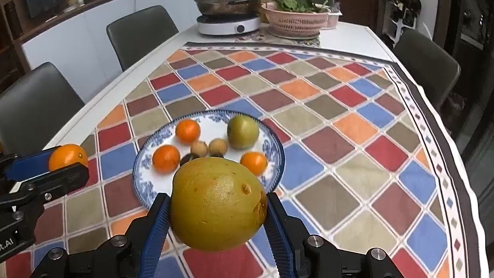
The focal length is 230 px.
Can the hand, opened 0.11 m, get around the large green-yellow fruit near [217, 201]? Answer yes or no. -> yes
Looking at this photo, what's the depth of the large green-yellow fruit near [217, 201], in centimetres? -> 9.9 cm.
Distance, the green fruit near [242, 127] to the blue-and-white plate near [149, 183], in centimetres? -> They're about 15.1 cm apart.
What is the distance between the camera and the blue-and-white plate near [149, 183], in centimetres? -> Around 30.0 cm.
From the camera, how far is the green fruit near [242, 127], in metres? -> Roughly 0.311 m.
